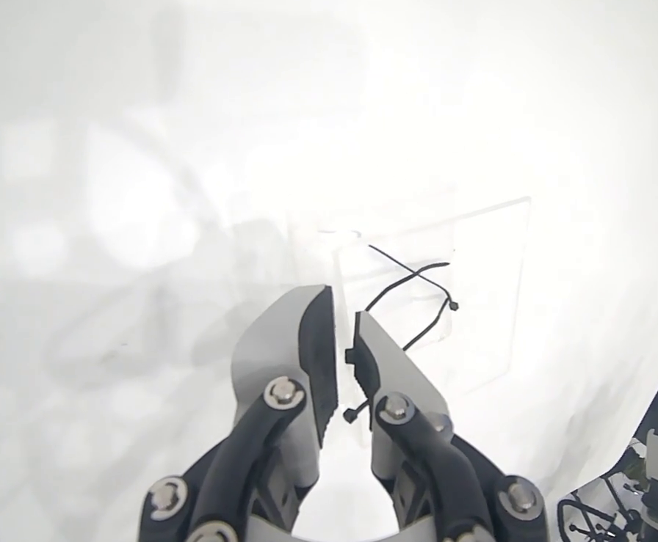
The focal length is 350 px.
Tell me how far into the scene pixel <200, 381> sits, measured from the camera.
0.154 m.
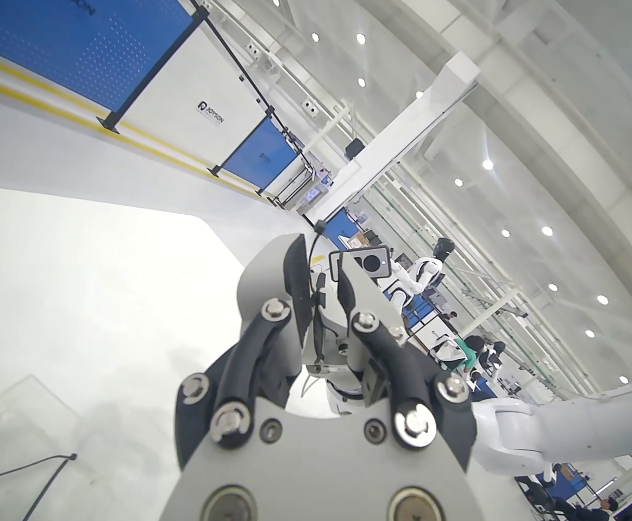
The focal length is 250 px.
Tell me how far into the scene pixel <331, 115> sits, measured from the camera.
5.316 m.
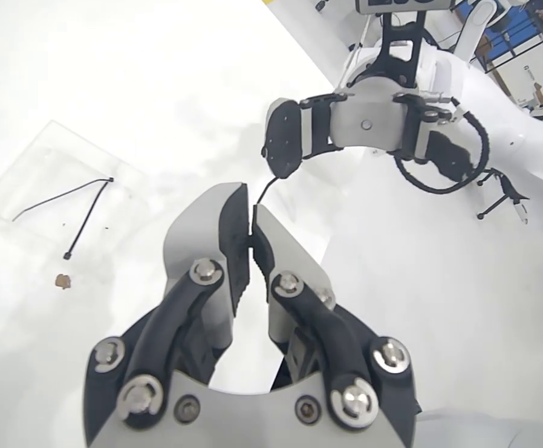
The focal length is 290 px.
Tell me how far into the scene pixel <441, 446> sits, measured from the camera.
0.377 m.
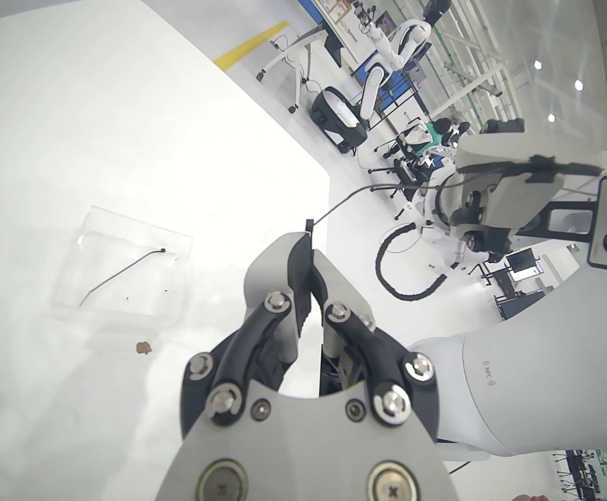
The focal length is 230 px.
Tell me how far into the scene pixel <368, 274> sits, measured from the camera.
2.228 m.
